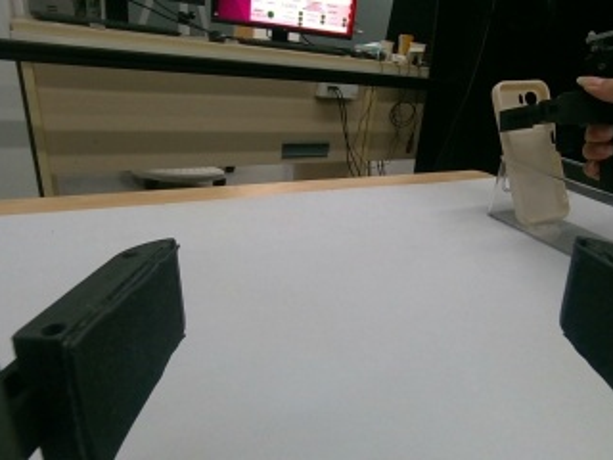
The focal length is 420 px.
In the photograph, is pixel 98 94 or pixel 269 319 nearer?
pixel 269 319

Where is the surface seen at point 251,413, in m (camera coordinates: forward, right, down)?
(0.198, -0.026, 0.087)

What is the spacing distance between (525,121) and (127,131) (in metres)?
1.26

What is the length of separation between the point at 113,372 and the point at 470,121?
1626 mm

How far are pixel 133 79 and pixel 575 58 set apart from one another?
1408 mm

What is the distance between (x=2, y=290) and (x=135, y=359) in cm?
25.1

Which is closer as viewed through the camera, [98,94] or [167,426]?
[167,426]

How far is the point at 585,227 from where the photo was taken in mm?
427

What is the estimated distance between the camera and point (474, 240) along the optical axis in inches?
16.59

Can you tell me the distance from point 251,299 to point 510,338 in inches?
6.95

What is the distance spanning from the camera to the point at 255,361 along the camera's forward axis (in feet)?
0.76

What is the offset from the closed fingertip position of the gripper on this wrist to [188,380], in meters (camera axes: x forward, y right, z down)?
(0.103, -0.076, 0.070)

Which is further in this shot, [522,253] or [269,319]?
[522,253]

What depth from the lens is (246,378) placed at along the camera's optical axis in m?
0.22

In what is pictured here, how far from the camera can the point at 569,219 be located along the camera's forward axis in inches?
17.39

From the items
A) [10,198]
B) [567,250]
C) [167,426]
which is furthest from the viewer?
[10,198]

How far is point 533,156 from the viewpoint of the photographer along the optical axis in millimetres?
471

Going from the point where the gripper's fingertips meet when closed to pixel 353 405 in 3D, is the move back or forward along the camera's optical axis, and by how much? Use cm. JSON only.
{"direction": "forward", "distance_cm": 9.6}

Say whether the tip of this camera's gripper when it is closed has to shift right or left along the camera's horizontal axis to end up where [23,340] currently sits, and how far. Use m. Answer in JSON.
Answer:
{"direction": "left", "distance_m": 0.055}

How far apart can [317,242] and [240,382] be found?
0.18 m

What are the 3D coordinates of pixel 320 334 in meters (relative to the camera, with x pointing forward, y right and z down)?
(0.259, 0.009, 0.065)

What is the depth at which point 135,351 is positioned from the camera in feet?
0.25

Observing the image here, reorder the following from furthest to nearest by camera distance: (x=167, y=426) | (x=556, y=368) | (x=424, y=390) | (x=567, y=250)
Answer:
(x=567, y=250)
(x=556, y=368)
(x=424, y=390)
(x=167, y=426)

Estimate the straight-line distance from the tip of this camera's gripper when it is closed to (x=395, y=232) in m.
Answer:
0.32

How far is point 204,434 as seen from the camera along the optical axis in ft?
0.61

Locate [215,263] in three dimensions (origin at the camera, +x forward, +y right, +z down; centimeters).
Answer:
(32.6, -7.0, 2.6)

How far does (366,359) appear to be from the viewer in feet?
0.79
